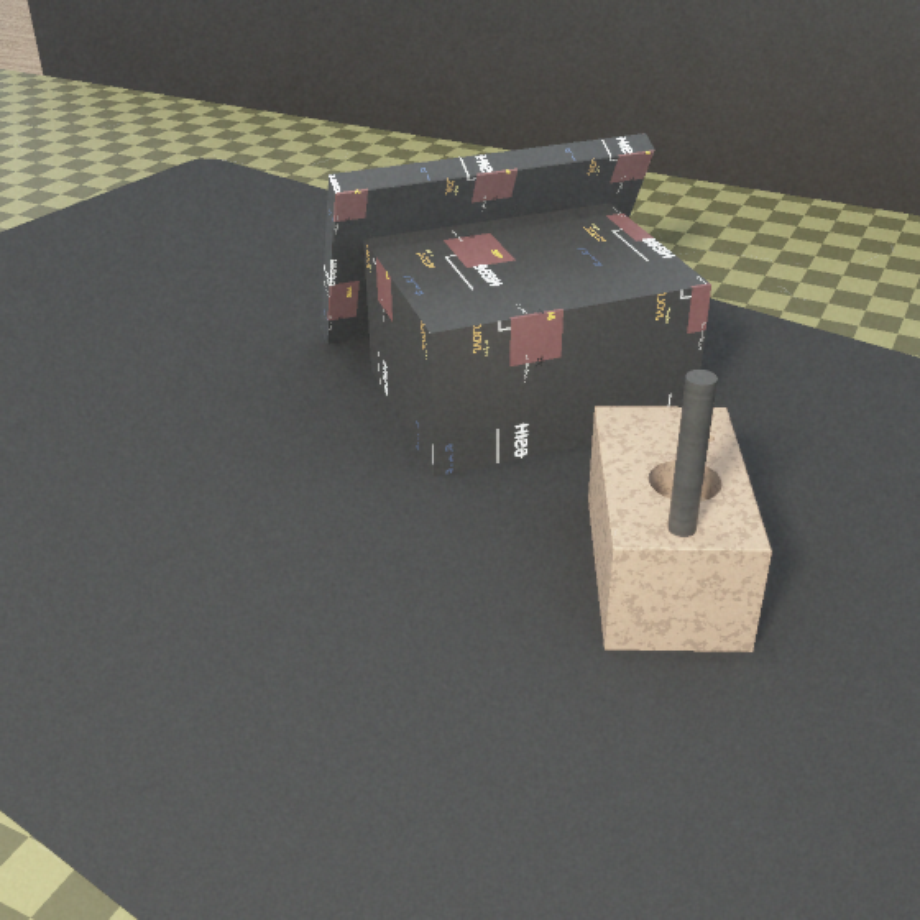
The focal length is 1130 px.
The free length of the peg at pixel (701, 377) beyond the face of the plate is 0.049 metres.
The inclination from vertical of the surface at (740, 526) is 90°.
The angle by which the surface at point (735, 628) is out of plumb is 0°.
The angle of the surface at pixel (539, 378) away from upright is 0°.
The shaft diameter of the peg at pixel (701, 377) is 0.008 metres.
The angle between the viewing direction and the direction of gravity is 56°.
